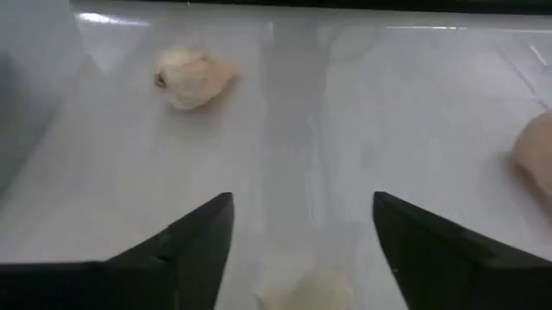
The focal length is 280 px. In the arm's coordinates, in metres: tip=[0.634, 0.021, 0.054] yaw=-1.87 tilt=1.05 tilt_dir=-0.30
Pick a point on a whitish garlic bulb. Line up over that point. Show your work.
Whitish garlic bulb: at (307, 288)
Spot straight below the gripper: (296, 247)
Error right in the picture ≈ 0.004 m
Error up in the picture ≈ -0.021 m
Picture right, in the arm's axes = (cos(yaw), sin(yaw)) = (cos(-1.87), sin(-1.87)) = (-0.295, -0.956)
Picture up, in the arm's axes = (-sin(yaw), cos(yaw)) = (0.956, -0.295)
Move = error right × picture right + error up × picture up = 0.004 × (-0.295, -0.956) + (-0.021) × (0.956, -0.295) = (-0.021, 0.002) m
New position = tip + move = (0.634, 0.021) + (-0.021, 0.002) = (0.613, 0.023) m
Length of the move = √((-0.021)² + 0.002²) = 0.021 m
Lined up to begin with (within 0.02 m)? 0.021 ≥ 0.02, so no
